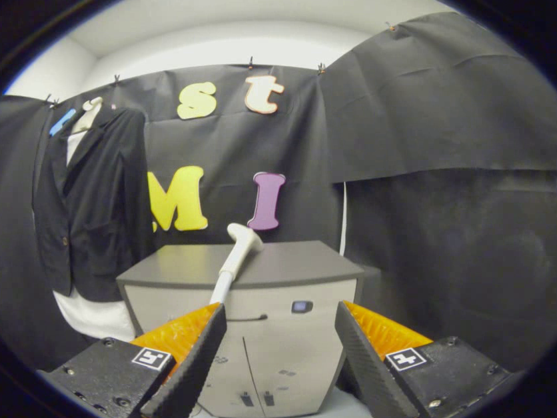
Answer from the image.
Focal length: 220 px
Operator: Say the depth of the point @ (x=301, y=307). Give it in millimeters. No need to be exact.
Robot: 392
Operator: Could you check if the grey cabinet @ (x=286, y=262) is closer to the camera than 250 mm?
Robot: no
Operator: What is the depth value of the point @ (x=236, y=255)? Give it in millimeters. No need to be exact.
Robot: 423
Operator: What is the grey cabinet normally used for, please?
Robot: Storing things.
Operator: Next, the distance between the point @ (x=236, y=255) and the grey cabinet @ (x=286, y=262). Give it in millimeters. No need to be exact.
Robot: 125
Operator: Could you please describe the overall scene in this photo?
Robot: A two-fingered gripper with orange pads reaches towards a grey cabinet, with a white-handled object leaning against it. Behind the cabinet, black sheets cover the wall and carry large colourful letters. A dark jacket hangs on the left.
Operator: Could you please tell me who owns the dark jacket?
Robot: I can't tell from the photo.
